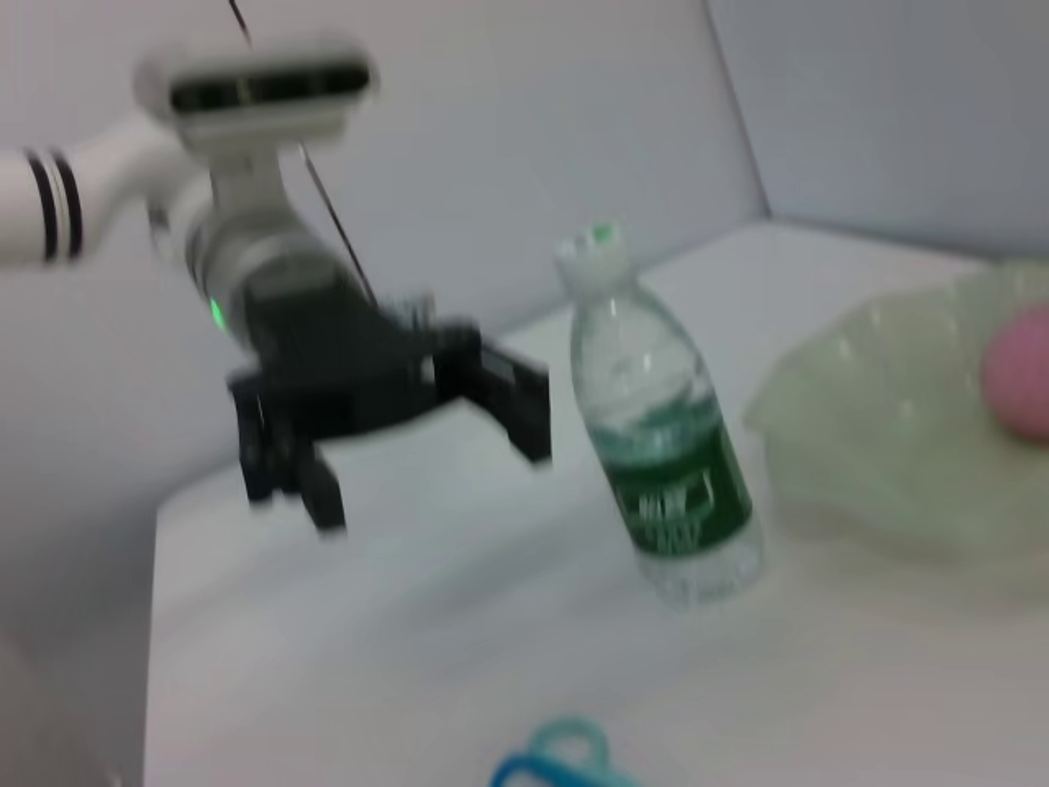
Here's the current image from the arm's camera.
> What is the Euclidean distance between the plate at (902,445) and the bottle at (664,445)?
Approximately 6.1 inches.
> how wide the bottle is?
2.3 inches or so.
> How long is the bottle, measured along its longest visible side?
It's 7.0 inches long.
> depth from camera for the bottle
The depth is 16.6 inches.
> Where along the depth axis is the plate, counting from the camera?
Approximately 19.9 inches.
